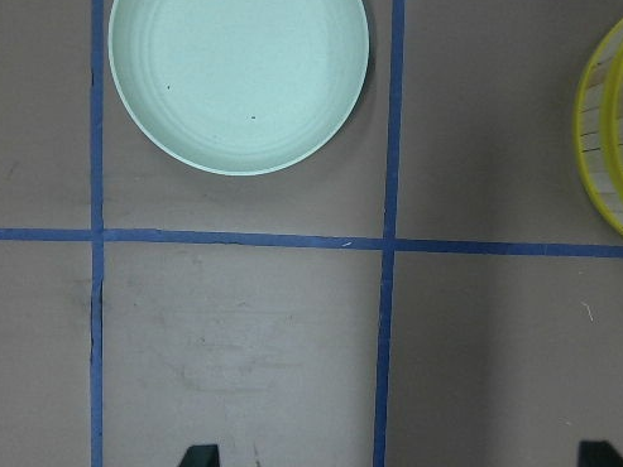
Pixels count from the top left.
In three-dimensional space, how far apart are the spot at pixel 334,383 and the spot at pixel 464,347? 11.3 cm
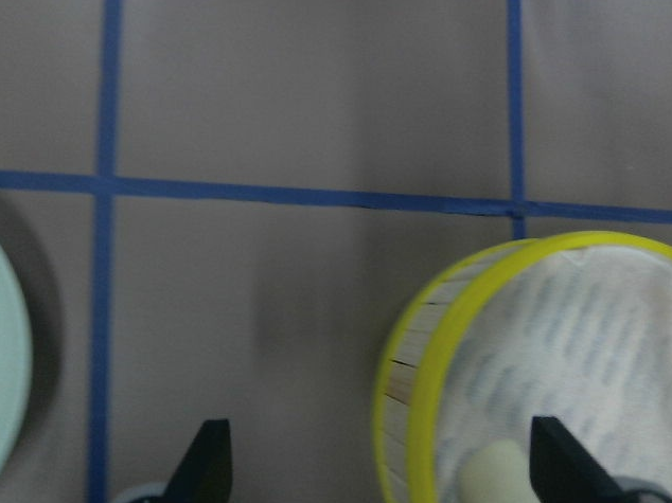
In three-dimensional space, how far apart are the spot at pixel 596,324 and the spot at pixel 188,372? 22.1 cm
